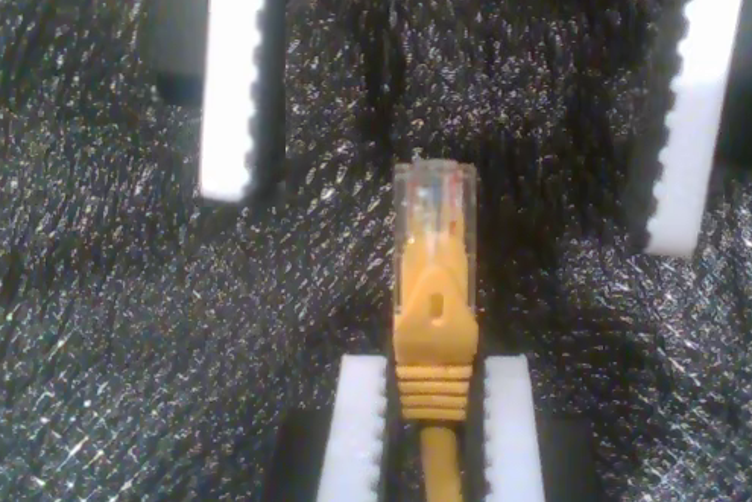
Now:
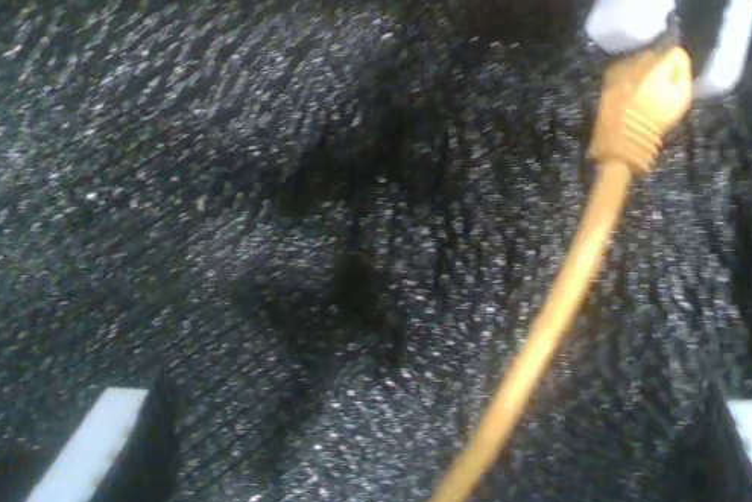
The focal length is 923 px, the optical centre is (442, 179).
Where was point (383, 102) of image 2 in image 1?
[461, 19]
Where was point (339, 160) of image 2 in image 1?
[426, 103]
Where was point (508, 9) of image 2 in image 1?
out of view
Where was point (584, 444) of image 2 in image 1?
out of view
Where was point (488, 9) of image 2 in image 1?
out of view
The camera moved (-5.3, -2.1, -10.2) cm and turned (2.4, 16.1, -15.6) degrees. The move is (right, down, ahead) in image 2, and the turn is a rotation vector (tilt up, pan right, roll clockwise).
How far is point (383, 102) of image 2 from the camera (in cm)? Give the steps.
Same point in image 1: (461, 19)
Lens distortion: small
Corrected for the turn = (461, 19) rotated by (-2.4, -16.1, 15.6) degrees = (239, 30)
Parallax in x = 239 − 383 = -144 px
Pixels from centre = 239 − 442 = -203 px
Depth = (focal length × move right − pixels from centre × move ahead) / parallax = (923 × (-5.3) − (-203) × (-10.2)) / (-144) = (-4891.9 − 2070.6) / (-144) = -6962.5 / (-144) = 48.4 cm
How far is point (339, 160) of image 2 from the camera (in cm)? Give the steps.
Same point in image 1: (426, 103)
Lens distortion: small
Corrected for the turn = (426, 103) rotated by (-2.4, -16.1, 15.6) degrees = (179, 101)
Parallax in x = 179 − 339 = -160 px
Pixels from centre = 179 − 442 = -263 px
Depth = (focal length × move right − pixels from centre × move ahead) / parallax = (923 × (-5.3) − (-263) × (-10.2)) / (-160) = (-4891.9 − 2682.6) / (-160) = -7574.5 / (-160) = 47.3 cm
